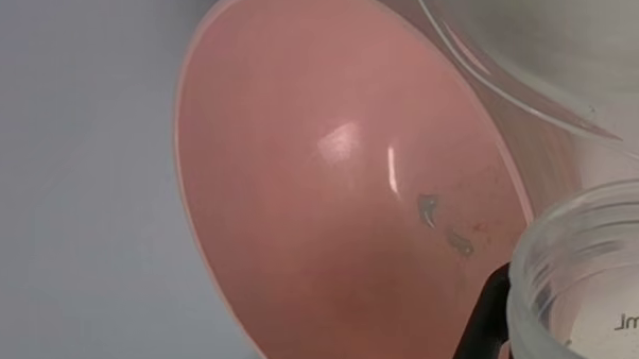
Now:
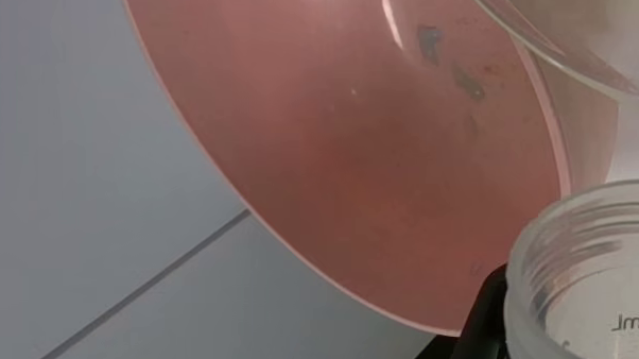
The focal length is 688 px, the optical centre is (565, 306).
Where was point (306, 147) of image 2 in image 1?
[312, 295]
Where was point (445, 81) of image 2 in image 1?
[439, 240]
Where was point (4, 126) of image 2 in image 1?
[44, 282]
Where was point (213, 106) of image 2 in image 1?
[236, 255]
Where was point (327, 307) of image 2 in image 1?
out of view
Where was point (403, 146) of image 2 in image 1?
[400, 296]
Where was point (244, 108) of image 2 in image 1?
[262, 259]
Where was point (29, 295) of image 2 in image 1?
out of view
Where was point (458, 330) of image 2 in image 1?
out of view
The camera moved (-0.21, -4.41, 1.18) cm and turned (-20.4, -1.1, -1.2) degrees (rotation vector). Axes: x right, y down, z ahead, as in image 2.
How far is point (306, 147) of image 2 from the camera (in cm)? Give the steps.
Same point in image 1: (312, 295)
Lens distortion: small
With the camera's turn undone = (312, 295) rotated by (20.4, 1.1, 1.2) degrees = (312, 33)
Parallax in y = 33 - 147 = -114 px
Pixels from centre = 33 - 306 = -273 px
Depth = (focal length × move down - pixels from centre × move ahead) / parallax = (688 × (-4.41) - (-273) × 1.18) / (-114) = (-3034.08 - (-322.14)) / (-114) = -2711.94 / (-114) = 23.8 cm
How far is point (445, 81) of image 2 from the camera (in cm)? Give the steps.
Same point in image 1: (439, 240)
Lens distortion: small
With the camera's turn undone = (439, 240) rotated by (20.4, 1.1, 1.2) degrees = (444, -30)
Parallax in y = -30 - 81 = -111 px
Pixels from centre = -30 - 306 = -336 px
Depth = (focal length × move down - pixels from centre × move ahead) / parallax = (688 × (-4.41) - (-336) × 1.18) / (-111) = (-3034.08 - (-396.48)) / (-111) = -2637.6 / (-111) = 23.8 cm
